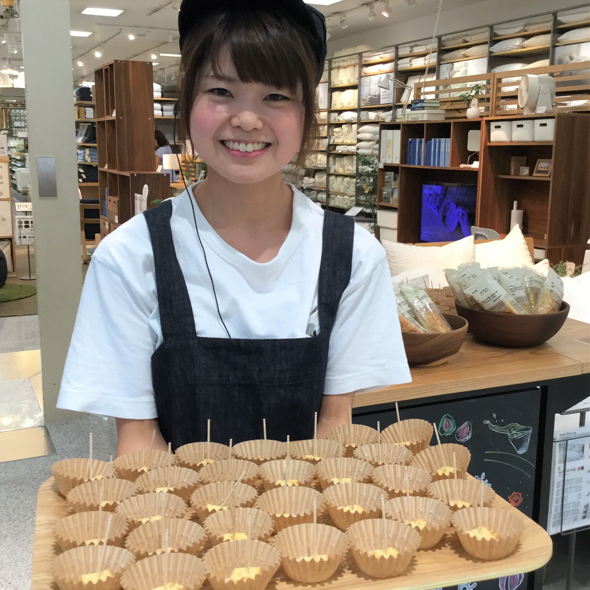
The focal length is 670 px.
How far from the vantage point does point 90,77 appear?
1844 cm

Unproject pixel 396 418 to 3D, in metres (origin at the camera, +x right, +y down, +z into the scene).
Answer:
(0.29, 0.35, 1.91)

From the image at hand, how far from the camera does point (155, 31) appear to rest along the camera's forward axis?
11.0 m

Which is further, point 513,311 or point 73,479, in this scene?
point 513,311

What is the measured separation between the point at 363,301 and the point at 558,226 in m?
4.84

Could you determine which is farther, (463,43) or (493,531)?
(463,43)

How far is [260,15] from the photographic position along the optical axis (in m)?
1.08

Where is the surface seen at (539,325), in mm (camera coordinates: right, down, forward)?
(798, 99, 2199)

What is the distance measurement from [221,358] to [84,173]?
8.17 meters

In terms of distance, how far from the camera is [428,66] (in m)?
8.48

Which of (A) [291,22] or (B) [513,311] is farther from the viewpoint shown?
(B) [513,311]

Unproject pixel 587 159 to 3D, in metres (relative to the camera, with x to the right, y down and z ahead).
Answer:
(2.43, -1.13, 5.62)

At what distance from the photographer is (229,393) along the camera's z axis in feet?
3.85

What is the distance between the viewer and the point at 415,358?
6.73ft

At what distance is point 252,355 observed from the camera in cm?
116

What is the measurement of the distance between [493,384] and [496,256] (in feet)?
6.19

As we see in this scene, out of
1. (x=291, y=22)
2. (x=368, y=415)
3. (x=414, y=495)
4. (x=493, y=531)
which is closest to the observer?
(x=493, y=531)

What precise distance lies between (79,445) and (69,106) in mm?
1726

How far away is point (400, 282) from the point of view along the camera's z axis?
106 inches

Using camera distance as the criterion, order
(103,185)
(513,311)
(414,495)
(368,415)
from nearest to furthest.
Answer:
1. (414,495)
2. (368,415)
3. (513,311)
4. (103,185)

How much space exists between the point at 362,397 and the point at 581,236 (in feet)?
15.0

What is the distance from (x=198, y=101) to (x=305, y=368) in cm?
48

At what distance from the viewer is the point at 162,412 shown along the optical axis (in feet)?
3.98
